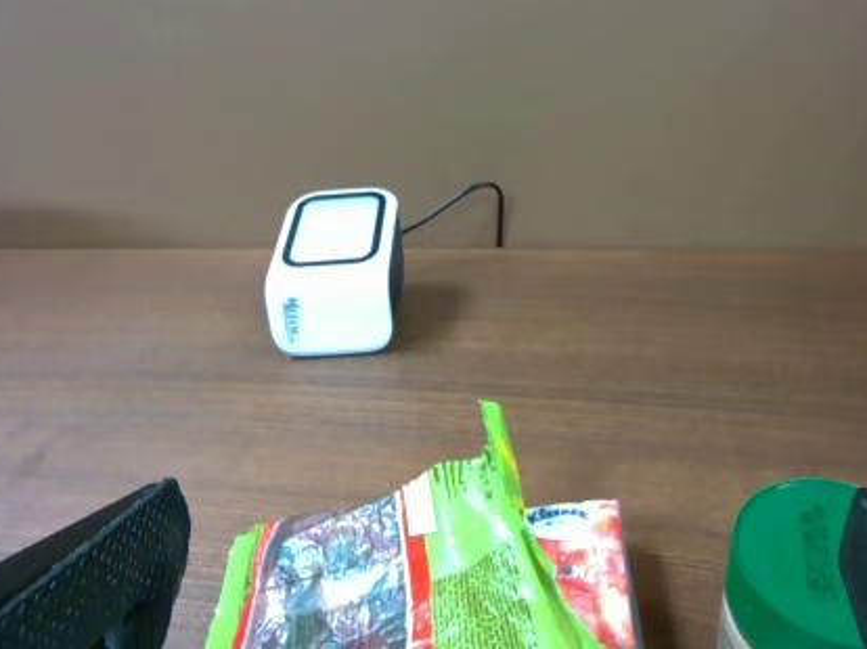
Q1. vertical distance from gripper axis to the green packet located at (417,572) (gripper frame)?
A1. down by 15.1 centimeters

Q2. How much more forward travel do the fingers need to be level with the green packet located at (417,572)?
A2. 12.4 centimeters

Q3. Left or right: which way must the jaws travel to line up with the green packet located at (417,572)?
A3. left

